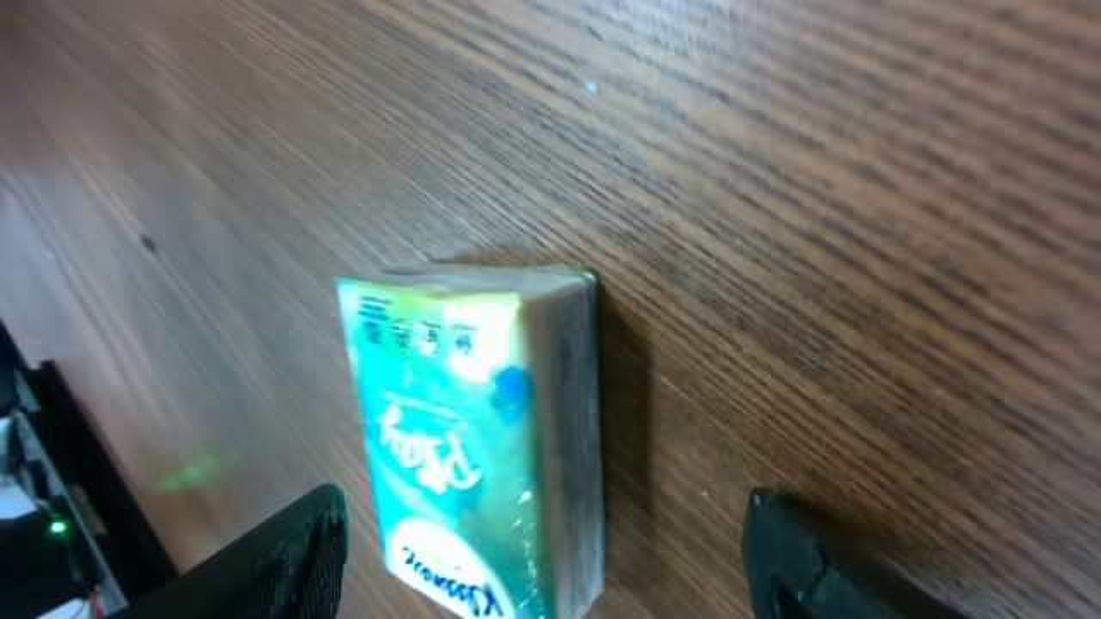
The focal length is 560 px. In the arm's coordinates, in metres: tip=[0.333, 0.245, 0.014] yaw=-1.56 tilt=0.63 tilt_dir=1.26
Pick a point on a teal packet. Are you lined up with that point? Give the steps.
Teal packet: at (468, 336)
Spot straight below the gripper: (570, 490)
Offset right in the picture ≈ -0.017 m
Offset up in the picture ≈ 0.028 m
Picture right, in the arm's axes = (cos(yaw), sin(yaw)) = (cos(-1.56), sin(-1.56)) = (0.011, -1.000)
Picture up, in the arm's axes = (-sin(yaw), cos(yaw)) = (1.000, 0.011)
Move = offset right · picture right + offset up · picture up = -0.017 · (0.011, -1.000) + 0.028 · (1.000, 0.011) = (0.028, 0.017) m
New position = tip + move = (0.333, 0.245) + (0.028, 0.017) = (0.361, 0.262) m
Distance to move = √(0.028² + 0.017²) = 0.033 m
Lined up (within 0.02 m)? 0.033 ≥ 0.02, so no
